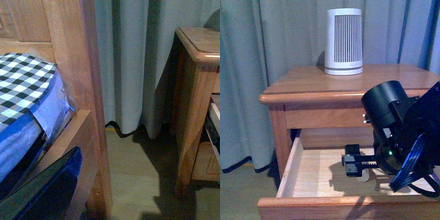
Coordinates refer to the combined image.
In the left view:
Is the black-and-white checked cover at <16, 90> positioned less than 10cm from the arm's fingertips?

no

